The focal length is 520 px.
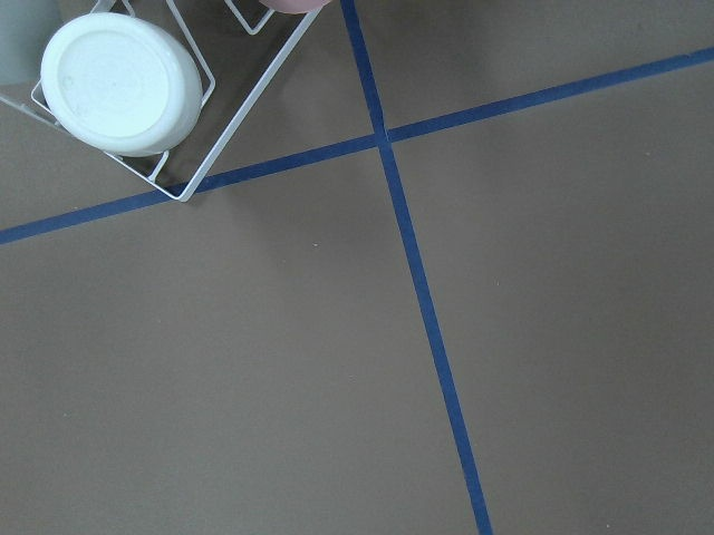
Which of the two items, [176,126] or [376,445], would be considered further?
[376,445]

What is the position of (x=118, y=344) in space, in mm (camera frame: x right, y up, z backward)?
(-175, -55, -380)

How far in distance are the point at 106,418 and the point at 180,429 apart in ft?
0.179

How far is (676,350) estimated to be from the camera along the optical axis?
0.382m

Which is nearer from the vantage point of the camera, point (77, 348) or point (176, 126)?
point (176, 126)

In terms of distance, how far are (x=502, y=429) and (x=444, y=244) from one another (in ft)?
0.469

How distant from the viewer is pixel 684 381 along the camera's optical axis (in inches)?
15.05

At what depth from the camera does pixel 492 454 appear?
0.382 m

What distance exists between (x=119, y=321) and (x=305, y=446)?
164 mm

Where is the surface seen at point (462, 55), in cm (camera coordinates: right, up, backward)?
(7.7, 15.8, -38.1)

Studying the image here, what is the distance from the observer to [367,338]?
1.251 feet

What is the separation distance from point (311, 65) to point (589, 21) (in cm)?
20.7

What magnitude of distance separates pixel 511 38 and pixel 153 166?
27.9 cm

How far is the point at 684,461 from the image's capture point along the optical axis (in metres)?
0.382

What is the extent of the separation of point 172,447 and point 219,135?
0.760ft

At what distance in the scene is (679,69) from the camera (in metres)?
0.381

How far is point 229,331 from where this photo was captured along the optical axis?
38.1cm

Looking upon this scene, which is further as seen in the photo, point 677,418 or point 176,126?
point 677,418

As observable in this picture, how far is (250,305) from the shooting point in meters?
0.381

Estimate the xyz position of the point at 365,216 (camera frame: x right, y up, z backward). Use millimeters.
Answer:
(6, 40, -381)

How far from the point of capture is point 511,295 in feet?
1.253
